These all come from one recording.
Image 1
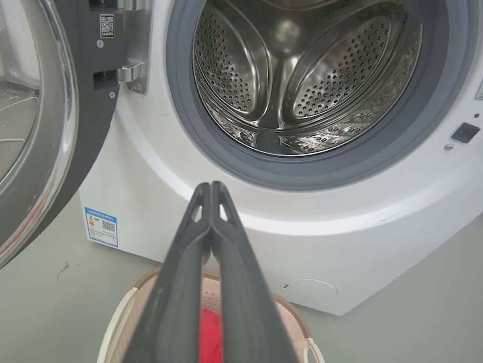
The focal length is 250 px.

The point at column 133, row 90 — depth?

About 0.320m.

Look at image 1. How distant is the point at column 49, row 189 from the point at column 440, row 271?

~1.057m

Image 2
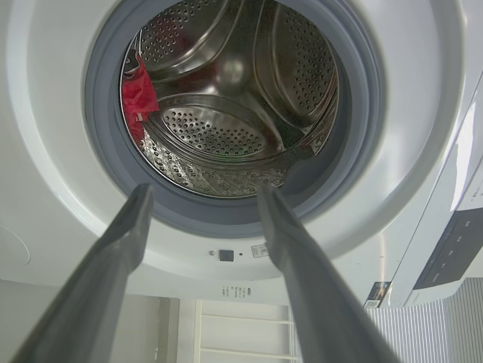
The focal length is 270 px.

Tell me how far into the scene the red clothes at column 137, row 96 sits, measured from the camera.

I'd estimate 0.405m.

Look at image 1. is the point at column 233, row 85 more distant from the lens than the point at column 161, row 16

yep

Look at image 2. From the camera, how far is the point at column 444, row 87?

The point at column 444, row 87 sits about 0.280m away.

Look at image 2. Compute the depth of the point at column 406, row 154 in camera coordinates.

0.324m, roughly.

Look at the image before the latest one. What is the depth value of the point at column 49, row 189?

The depth is 0.168m.

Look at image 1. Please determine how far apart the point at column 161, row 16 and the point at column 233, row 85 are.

Looks like 0.426m.

